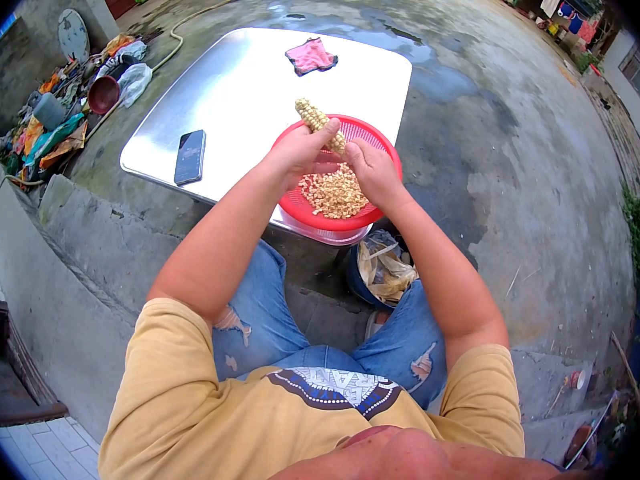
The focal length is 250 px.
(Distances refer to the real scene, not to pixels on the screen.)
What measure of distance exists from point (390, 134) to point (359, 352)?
0.524m

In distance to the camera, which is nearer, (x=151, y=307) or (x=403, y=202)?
(x=151, y=307)

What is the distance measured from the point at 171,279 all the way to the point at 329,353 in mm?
307

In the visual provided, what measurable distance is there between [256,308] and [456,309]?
300 mm

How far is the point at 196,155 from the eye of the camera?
1.741 feet

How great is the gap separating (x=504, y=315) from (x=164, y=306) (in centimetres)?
133.3

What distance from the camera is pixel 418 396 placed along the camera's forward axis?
364mm

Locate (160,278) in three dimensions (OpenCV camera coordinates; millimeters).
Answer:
(-202, 50, 264)

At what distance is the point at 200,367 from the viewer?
0.681 feet

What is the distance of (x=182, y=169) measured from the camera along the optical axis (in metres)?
0.524

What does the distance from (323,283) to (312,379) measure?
2.403 feet

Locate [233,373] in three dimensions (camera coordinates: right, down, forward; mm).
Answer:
(-152, 239, 372)

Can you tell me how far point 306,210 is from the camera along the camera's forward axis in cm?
50.7

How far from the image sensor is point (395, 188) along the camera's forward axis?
342 millimetres

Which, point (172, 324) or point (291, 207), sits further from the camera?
point (291, 207)

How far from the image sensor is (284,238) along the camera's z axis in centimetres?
103.4

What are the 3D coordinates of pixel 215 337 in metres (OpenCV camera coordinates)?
(-0.166, 0.158, 0.348)

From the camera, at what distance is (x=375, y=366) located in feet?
1.350

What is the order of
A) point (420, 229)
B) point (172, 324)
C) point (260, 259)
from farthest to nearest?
1. point (260, 259)
2. point (420, 229)
3. point (172, 324)

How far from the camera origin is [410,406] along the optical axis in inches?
9.09

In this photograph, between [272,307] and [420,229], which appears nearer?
[420,229]

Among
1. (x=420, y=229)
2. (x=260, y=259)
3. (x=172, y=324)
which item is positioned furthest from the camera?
(x=260, y=259)

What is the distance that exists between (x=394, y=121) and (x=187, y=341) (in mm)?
665
